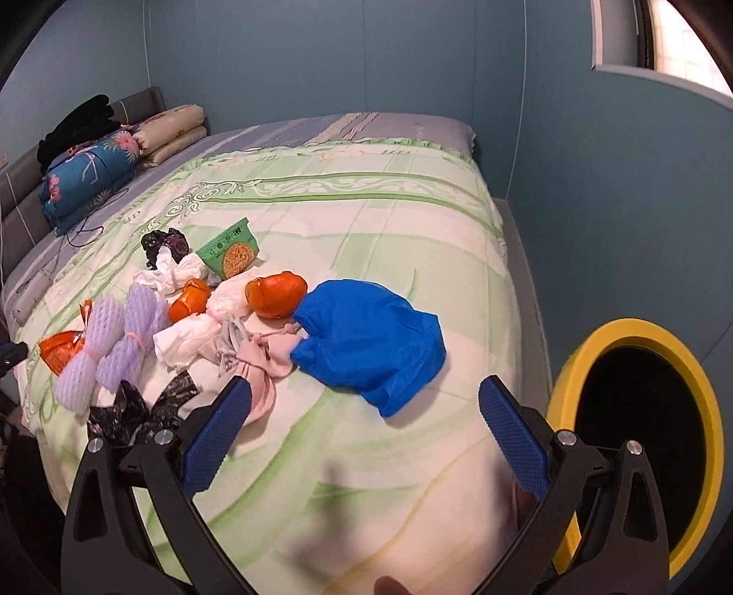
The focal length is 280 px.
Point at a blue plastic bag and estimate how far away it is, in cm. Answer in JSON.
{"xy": [367, 342], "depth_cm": 19.1}
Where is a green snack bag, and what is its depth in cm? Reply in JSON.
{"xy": [232, 251], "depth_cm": 29.7}
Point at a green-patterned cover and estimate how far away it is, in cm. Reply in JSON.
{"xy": [329, 496], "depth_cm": 14.1}
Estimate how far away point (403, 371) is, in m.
0.171
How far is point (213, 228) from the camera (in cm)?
41.4
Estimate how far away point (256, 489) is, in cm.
14.2
